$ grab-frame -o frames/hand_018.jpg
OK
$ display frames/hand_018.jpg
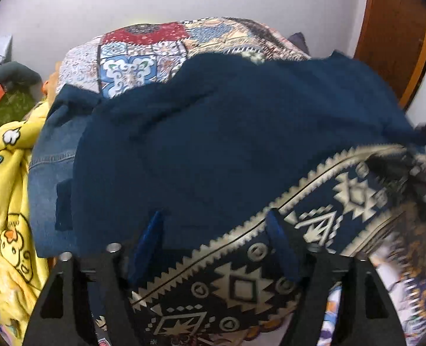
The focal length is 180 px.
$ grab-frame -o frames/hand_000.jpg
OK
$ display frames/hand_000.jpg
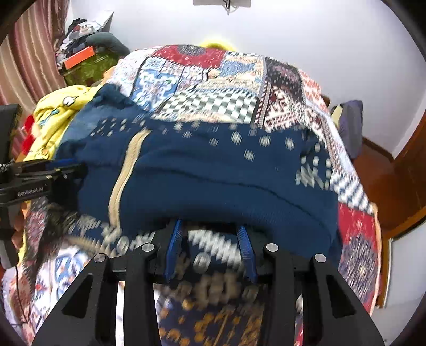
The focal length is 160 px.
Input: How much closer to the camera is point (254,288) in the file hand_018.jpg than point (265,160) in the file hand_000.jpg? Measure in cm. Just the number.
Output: 6.0
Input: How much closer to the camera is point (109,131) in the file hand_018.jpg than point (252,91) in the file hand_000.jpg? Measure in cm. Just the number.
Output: 20.7
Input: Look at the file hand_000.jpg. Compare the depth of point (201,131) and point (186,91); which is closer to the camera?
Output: point (201,131)
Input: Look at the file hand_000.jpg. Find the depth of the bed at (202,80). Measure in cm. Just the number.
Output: 41.4
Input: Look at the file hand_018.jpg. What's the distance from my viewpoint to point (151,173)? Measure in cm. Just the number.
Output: 11.9
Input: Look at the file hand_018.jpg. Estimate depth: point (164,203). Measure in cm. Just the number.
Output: 11.1
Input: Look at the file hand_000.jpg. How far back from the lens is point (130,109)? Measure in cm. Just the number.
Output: 37.8
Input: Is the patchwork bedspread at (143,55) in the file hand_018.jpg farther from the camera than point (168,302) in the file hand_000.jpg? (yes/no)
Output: yes
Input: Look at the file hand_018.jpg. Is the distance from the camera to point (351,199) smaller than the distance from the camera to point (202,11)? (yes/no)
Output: yes
